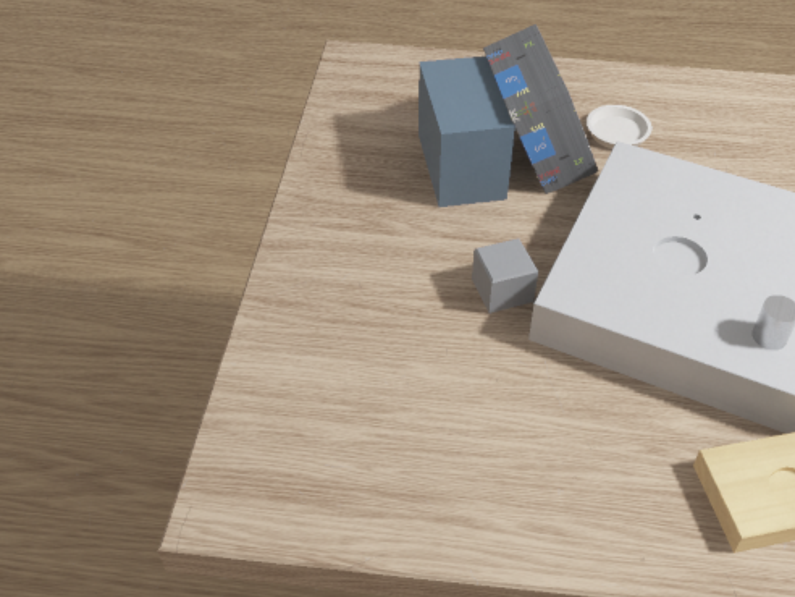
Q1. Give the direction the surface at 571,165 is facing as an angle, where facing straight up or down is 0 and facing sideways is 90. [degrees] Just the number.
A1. 90

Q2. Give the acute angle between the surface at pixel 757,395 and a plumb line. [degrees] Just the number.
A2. 0

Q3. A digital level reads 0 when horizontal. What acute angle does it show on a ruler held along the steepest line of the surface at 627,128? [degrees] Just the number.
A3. 2

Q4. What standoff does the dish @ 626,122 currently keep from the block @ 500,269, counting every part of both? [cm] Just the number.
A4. 16.3

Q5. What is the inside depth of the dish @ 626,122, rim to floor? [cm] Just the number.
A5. 0.7

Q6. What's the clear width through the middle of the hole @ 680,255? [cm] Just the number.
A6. 3.8

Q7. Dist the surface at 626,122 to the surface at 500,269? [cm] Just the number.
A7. 24.4

